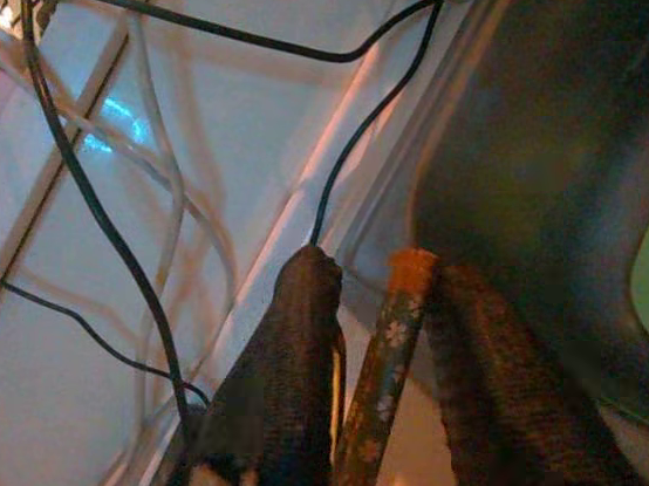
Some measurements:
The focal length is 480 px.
Query: At what distance from the camera does the patterned utensil handle at (383, 401) appear? Roughly is fine.
Result: 9 cm
Query: What's the range from the camera to the point at (498, 445)? Roughly is fine.
Result: 6 cm
Query: how much further is the point at (321, 143) than the point at (552, 166) from the cam
Roughly is fine.
Result: 7 cm
Query: Please tell me the depth of the point at (319, 143) as seen from the camera. Roughly is fine.
Result: 39 cm
Query: Quick one: depth of the point at (38, 361)? Roughly is fine.
Result: 36 cm
